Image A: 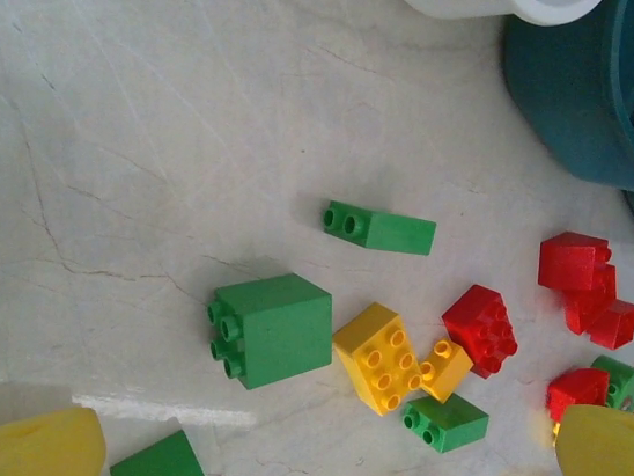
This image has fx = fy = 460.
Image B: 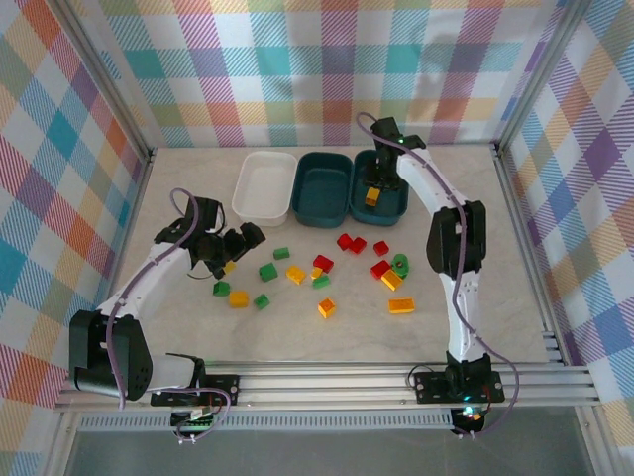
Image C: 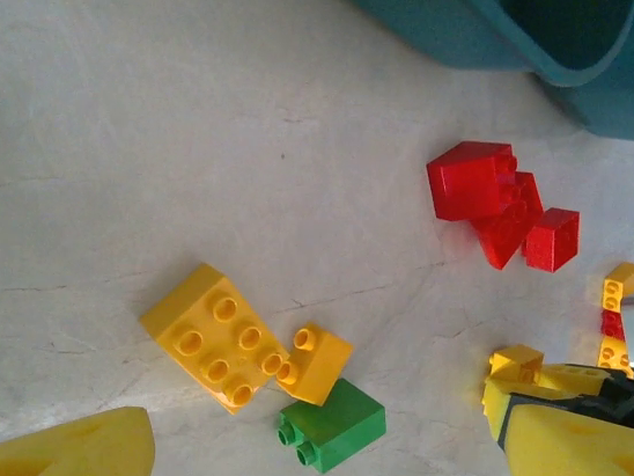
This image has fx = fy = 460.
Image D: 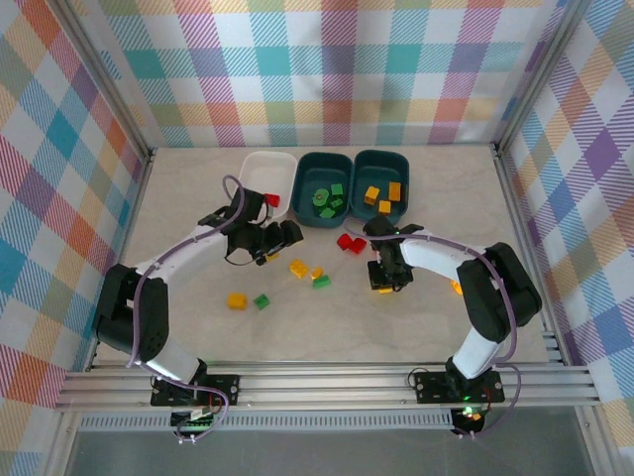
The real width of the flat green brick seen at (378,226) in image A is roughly 0.016 metres.
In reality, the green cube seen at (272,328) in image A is 0.050 metres wide.
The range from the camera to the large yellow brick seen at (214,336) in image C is 0.160 metres.
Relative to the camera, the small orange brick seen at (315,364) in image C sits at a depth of 0.198 metres.
